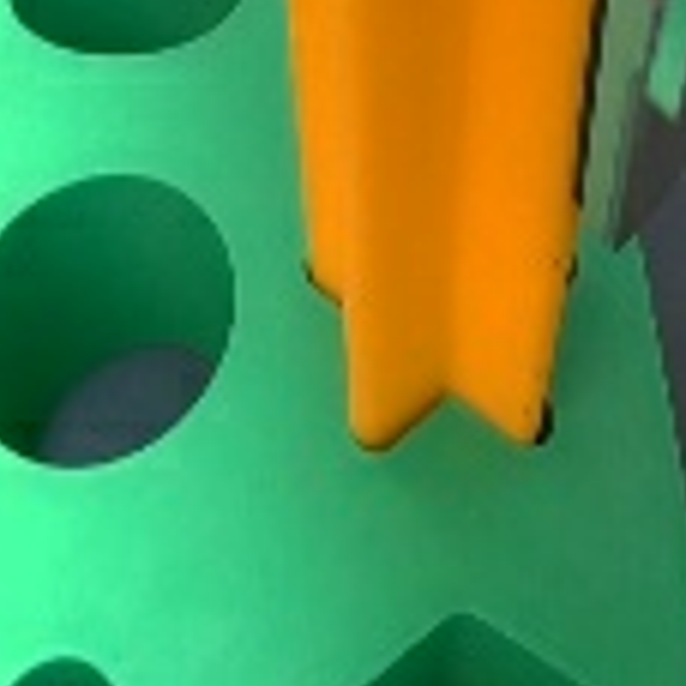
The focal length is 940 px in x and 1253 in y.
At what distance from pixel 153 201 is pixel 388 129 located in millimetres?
89

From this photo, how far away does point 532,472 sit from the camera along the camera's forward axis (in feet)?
0.547

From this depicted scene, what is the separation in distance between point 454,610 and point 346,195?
55 mm

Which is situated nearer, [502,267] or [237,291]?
[502,267]

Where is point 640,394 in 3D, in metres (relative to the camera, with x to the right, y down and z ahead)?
(0.056, 0.007, 0.173)

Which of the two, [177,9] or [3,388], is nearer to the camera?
[3,388]

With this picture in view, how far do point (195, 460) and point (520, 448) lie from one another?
5.8 cm

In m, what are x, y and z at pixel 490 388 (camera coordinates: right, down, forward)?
(0.026, 0.006, 0.166)

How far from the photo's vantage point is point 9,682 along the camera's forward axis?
0.157 m

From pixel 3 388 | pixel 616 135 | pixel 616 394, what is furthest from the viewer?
pixel 3 388

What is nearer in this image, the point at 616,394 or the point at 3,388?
the point at 616,394

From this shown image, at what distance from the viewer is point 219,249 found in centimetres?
19.9

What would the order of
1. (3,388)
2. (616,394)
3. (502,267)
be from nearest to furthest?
(502,267)
(616,394)
(3,388)

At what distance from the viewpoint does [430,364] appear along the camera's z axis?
16.5 cm

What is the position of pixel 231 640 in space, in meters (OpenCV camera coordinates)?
(-0.017, 0.036, 0.157)

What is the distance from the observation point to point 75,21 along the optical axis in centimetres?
24.9

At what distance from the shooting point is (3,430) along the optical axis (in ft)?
0.675

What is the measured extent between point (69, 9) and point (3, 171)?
57 millimetres

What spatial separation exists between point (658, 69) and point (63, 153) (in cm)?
13.8

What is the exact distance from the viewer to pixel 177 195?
203 millimetres

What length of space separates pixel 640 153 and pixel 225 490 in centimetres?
8.6

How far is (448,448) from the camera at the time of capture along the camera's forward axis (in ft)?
0.556

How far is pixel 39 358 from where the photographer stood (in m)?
0.215
